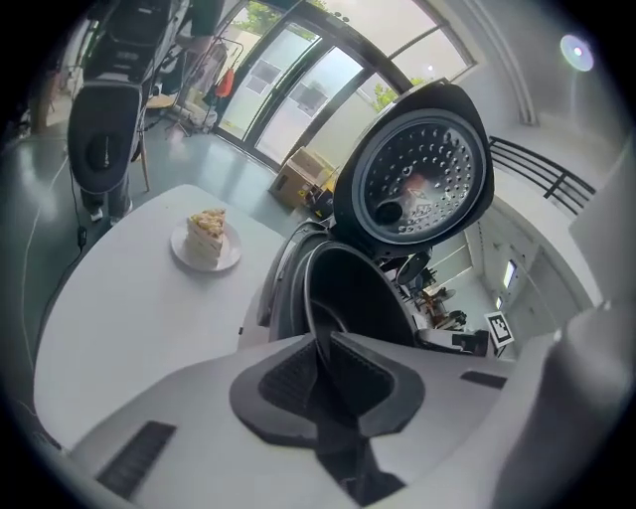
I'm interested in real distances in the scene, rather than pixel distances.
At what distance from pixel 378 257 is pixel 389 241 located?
0.040 meters

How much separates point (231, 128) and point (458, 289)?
802.1 centimetres

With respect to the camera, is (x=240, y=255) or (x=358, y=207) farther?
(x=240, y=255)

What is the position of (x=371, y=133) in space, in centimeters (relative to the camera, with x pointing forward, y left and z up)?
(13.2, -5.5, 13.6)

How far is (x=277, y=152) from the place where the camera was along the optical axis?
2278mm

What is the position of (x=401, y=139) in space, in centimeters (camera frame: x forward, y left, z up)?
(13.2, -9.2, 13.4)

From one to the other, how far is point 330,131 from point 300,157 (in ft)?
2.497

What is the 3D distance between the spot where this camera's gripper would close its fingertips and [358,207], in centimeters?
14.4

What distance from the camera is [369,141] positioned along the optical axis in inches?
5.27

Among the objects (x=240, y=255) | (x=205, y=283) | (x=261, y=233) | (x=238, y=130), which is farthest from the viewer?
(x=238, y=130)

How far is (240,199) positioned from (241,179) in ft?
1.505

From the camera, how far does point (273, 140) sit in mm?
2132

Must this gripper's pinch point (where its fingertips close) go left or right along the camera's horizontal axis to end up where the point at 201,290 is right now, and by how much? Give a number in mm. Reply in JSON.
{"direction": "left", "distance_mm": 216}

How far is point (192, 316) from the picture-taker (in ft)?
0.602

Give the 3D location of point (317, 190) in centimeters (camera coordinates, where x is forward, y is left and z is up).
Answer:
(234.4, 6.2, 111.0)

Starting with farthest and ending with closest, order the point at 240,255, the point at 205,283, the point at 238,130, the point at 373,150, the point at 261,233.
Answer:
the point at 238,130
the point at 261,233
the point at 240,255
the point at 205,283
the point at 373,150

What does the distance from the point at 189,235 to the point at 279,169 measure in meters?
2.786

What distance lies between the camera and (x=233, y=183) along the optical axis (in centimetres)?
159.0

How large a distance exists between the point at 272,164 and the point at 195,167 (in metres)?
1.397

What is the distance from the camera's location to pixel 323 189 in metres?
2.288

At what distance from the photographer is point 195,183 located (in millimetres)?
1217

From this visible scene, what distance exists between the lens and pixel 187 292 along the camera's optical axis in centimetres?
19.7

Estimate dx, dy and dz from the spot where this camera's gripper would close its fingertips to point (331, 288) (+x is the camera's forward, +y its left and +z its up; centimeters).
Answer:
(9.4, -0.6, 1.0)

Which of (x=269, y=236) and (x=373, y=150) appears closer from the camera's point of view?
(x=373, y=150)

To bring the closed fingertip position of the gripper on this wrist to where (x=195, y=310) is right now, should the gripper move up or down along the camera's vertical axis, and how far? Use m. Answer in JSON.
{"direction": "down", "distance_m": 0.032}

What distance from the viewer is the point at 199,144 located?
151.2 centimetres

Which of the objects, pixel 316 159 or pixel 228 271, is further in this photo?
pixel 316 159
